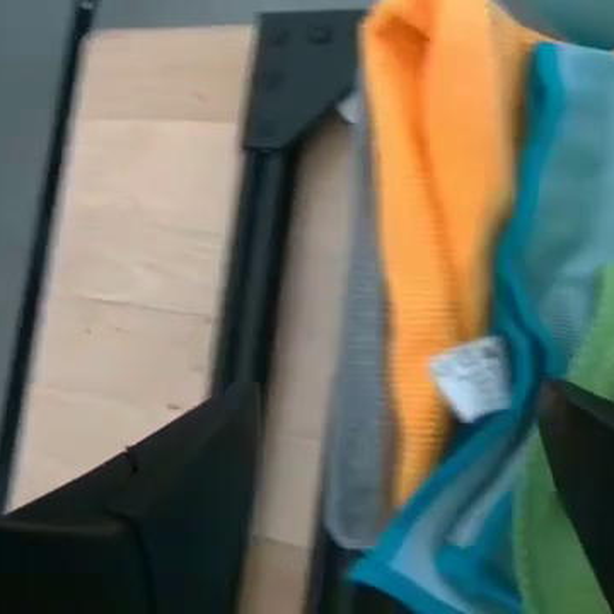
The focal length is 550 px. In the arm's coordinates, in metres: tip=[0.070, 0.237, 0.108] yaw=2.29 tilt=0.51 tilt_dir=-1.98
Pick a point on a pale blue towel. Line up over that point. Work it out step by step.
Pale blue towel: at (613, 154)
Going straight down, the gripper lands at: (424, 400)
Gap right in the image ~ 0.055 m
Gap up in the image ~ 0.074 m
Image right, in the arm's axes = (cos(yaw), sin(yaw)) = (cos(2.29), sin(2.29)) = (-0.659, 0.752)
Image up, in the arm's axes = (-sin(yaw), cos(yaw)) = (-0.752, -0.659)
Move = gap right * image right + gap up * image up = 0.055 * (-0.659, 0.752) + 0.074 * (-0.752, -0.659) = (-0.092, -0.007) m
New position = tip + move = (0.070, 0.237) + (-0.092, -0.007) = (-0.022, 0.230) m
Length of the move = sqrt((-0.092)**2 + (-0.007)**2) = 0.092 m
Lined up before the move (within 0.02 m)? 0.092 >= 0.02, so no
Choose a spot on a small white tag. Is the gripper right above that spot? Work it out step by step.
Small white tag: at (473, 376)
Going straight down, the gripper lands at: (424, 400)
Gap right in the image ~ 0.012 m
Gap up in the image ~ 0.006 m
Image right, in the arm's axes = (cos(yaw), sin(yaw)) = (cos(2.29), sin(2.29)) = (-0.659, 0.752)
Image up, in the arm's axes = (-sin(yaw), cos(yaw)) = (-0.752, -0.659)
Move = gap right * image right + gap up * image up = 0.012 * (-0.659, 0.752) + 0.006 * (-0.752, -0.659) = (-0.012, 0.005) m
New position = tip + move = (0.070, 0.237) + (-0.012, 0.005) = (0.058, 0.242) m
Length of the move = sqrt((-0.012)**2 + 0.005**2) = 0.013 m
Lined up (within 0.02 m)? 0.013 < 0.02, so yes
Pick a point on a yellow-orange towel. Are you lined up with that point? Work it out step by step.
Yellow-orange towel: at (425, 222)
Going straight down, the gripper lands at: (424, 400)
Gap right in the image ~ 0.000 m
Gap up in the image ~ 0.048 m
Image right, in the arm's axes = (cos(yaw), sin(yaw)) = (cos(2.29), sin(2.29)) = (-0.659, 0.752)
Image up, in the arm's axes = (-sin(yaw), cos(yaw)) = (-0.752, -0.659)
Move = gap right * image right + gap up * image up = 0.000 * (-0.659, 0.752) + 0.048 * (-0.752, -0.659) = (-0.036, -0.032) m
New position = tip + move = (0.070, 0.237) + (-0.036, -0.032) = (0.034, 0.205) m
Length of the move = sqrt((-0.036)**2 + (-0.032)**2) = 0.048 m
Lined up (within 0.02 m)? 0.048 >= 0.02, so no
